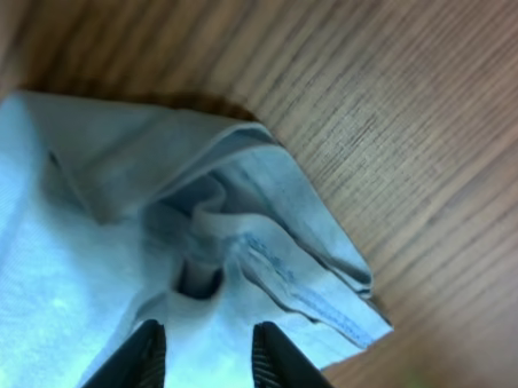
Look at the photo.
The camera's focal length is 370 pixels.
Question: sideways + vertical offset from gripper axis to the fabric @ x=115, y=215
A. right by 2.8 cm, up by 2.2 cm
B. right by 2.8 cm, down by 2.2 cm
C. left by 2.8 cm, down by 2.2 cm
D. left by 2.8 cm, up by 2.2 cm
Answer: D. left by 2.8 cm, up by 2.2 cm

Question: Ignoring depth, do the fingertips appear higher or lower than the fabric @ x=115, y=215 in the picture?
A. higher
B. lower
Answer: B. lower

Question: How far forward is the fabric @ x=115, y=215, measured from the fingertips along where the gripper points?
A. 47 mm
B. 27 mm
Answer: B. 27 mm

